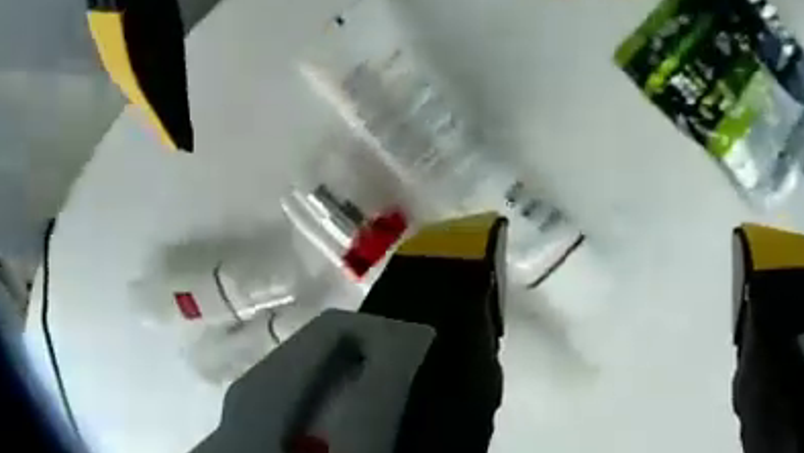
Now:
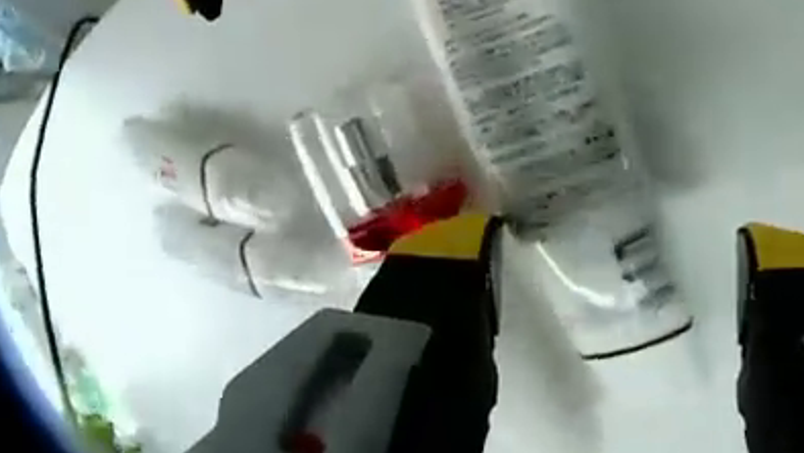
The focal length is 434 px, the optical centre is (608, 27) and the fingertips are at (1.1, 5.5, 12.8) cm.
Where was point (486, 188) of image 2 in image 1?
[415, 201]
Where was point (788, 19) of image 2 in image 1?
[562, 18]
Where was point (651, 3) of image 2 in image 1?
[470, 41]
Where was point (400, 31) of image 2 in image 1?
[324, 118]
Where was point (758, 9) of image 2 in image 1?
[539, 19]
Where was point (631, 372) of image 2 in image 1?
[568, 294]
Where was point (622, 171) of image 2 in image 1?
[492, 148]
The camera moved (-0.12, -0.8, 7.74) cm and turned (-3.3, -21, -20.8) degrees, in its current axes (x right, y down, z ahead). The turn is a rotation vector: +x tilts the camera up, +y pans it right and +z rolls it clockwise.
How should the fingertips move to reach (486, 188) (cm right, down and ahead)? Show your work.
Match in image 1: (415, 201)
Lens distortion: large, but it has little effect on this depth
With the camera's turn undone = (415, 201) rotated by (3.3, 21, 20.8) degrees = (546, 113)
Disparity in y = 113 - 188 = -75 px
Pixels from centre = 113 - 27 = 86 px
Depth = (focal length * move down - pixels from centre * move ahead) / disparity = (434 * (-0.8) - 86 * 7.74) / (-75) = (-347.2 - 665.64) / (-75) = -1012.84 / (-75) = 13.5 cm
Right of the camera ≈ -4.1 cm
Down from the camera ≈ 5.4 cm
From the fingertips = (right, down, depth) - fingertips = (-4.1, 5.4, 13.5) - (1.1, 5.5, 12.8) = (-5.2, -0.1, 0.7) cm
Would the fingertips close on that exact spot? no
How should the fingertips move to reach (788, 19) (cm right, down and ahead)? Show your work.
Match in image 1: (562, 18)
Lens distortion: too large to triangulate
Depth ≈ 14.7 cm
Right of the camera ≈ 6.5 cm
Down from the camera ≈ -0.3 cm
From the fingertips = (right, down, depth) - fingertips = (6.5, -0.3, 14.7) - (1.1, 5.5, 12.8) = (5.4, -5.8, 1.9) cm
Would the fingertips close on that exact spot? no
